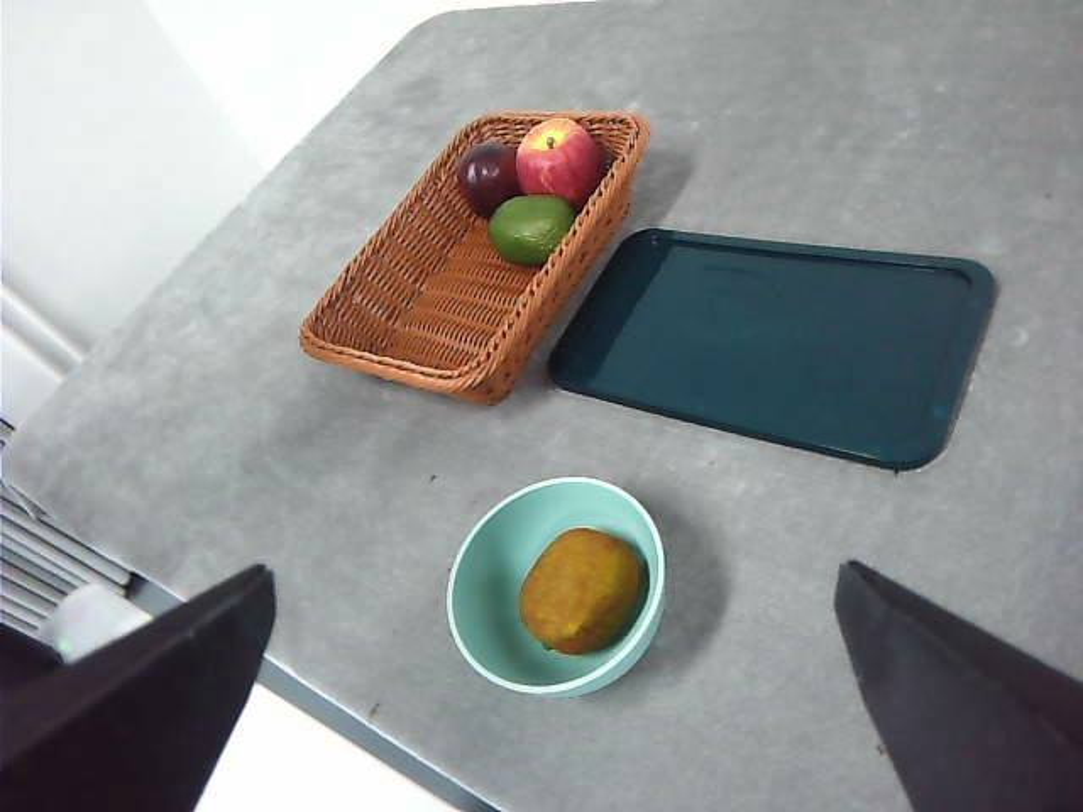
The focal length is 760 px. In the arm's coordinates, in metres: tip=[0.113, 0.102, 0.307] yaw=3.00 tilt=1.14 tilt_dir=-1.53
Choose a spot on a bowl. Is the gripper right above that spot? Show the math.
Bowl: pixel (493, 635)
Going straight down, the gripper lands: below the image
Error right in the image ≈ -0.135 m
Error up in the image ≈ 0.125 m
Image right, in the arm's axes = (cos(yaw), sin(yaw)) = (cos(3.00), sin(3.00)) = (-0.990, 0.141)
Image up, in the arm's axes = (-sin(yaw), cos(yaw)) = (-0.141, -0.990)
Move = error right · image right + error up · image up = -0.135 · (-0.990, 0.141) + 0.125 · (-0.141, -0.990) = (0.116, -0.143) m
New position = tip + move = (0.113, 0.102) + (0.116, -0.143) = (0.229, -0.041) m
Distance to move = √(0.116² + (-0.143)²) = 0.184 m
Lined up (within 0.02 m)? 0.184 ≥ 0.02, so no
